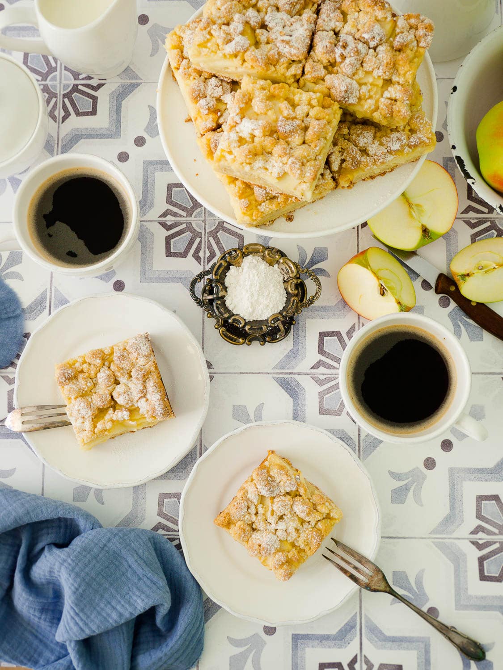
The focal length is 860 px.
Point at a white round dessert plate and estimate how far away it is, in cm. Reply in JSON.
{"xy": [304, 218], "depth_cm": 60.1}
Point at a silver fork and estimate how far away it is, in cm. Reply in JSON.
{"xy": [382, 585], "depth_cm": 67.0}
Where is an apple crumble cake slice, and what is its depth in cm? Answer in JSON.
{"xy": [259, 196], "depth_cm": 57.6}
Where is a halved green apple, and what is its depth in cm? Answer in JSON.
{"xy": [418, 210], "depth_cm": 68.8}
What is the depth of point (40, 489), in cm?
72.0
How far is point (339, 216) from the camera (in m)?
0.60
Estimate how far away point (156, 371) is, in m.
0.68
